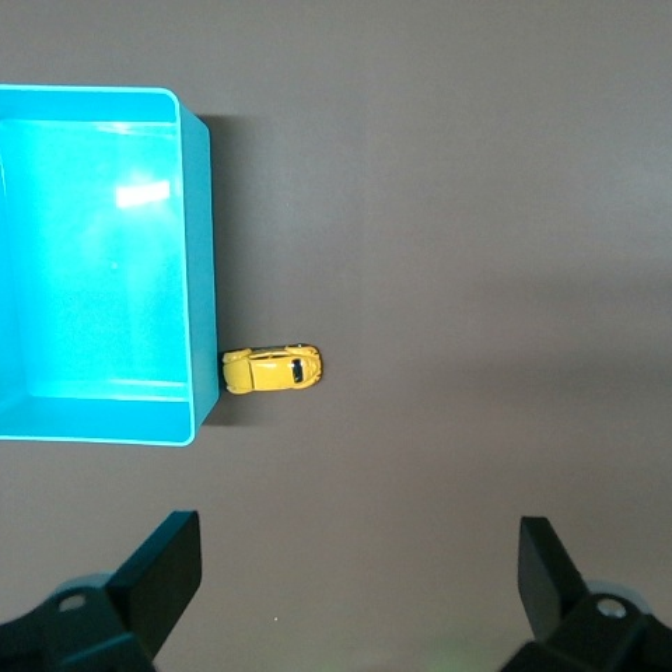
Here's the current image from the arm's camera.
The yellow beetle car located at x=286, y=367 is approximately 4 cm in width.
The longest visible dimension of the yellow beetle car located at x=286, y=367 is 10 cm.
In the real scene, the turquoise bin located at x=80, y=311 and the yellow beetle car located at x=286, y=367 are separated by 24 cm, point to point.
